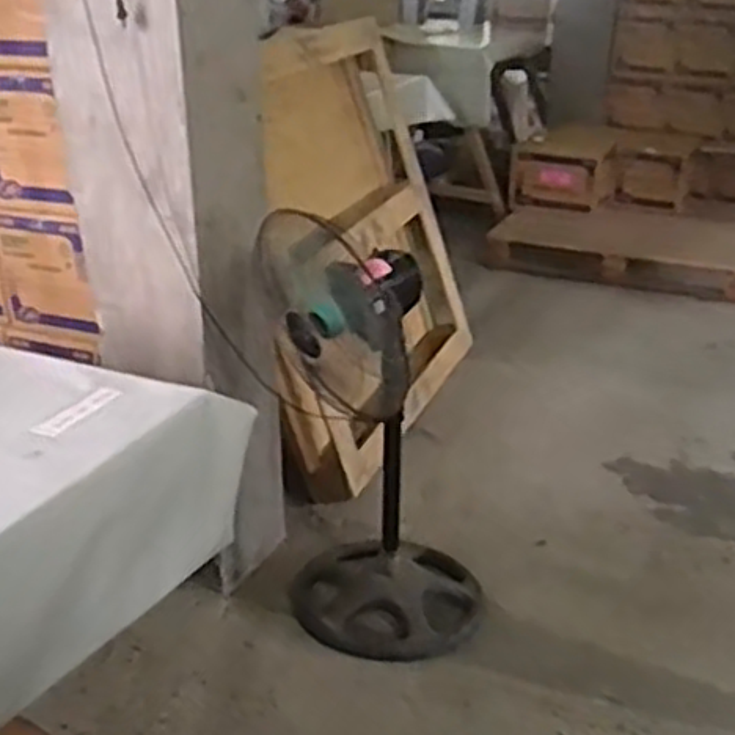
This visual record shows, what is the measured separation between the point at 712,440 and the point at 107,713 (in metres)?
1.69

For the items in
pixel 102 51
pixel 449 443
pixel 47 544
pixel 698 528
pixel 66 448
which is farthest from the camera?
pixel 449 443

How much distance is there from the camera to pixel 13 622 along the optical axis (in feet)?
2.75

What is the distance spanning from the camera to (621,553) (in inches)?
84.86

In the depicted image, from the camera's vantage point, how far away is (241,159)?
1791 mm

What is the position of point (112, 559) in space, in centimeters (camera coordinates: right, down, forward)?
(-26.3, 20.0, 97.4)

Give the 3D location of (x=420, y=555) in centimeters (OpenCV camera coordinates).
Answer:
(11.3, 40.5, 202.3)

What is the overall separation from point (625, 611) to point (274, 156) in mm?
1390

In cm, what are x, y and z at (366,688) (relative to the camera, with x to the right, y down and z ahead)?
(-0.1, 61.3, 177.7)

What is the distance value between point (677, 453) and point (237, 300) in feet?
4.23

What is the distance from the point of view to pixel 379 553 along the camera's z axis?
6.471ft

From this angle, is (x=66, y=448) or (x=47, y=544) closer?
(x=47, y=544)

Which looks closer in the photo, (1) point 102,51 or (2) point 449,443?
(1) point 102,51

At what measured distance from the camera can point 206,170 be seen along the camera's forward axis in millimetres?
1731

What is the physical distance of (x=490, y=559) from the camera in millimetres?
2141

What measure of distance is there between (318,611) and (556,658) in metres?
0.49

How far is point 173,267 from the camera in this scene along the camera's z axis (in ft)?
5.73

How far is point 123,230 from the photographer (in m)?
1.77

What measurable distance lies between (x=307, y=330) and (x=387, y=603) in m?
0.59

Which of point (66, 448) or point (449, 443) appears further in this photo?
point (449, 443)

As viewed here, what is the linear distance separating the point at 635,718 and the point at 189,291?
3.643ft

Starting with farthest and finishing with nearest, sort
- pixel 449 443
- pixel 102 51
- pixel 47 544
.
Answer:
pixel 449 443 → pixel 102 51 → pixel 47 544

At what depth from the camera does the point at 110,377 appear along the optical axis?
3.610 feet
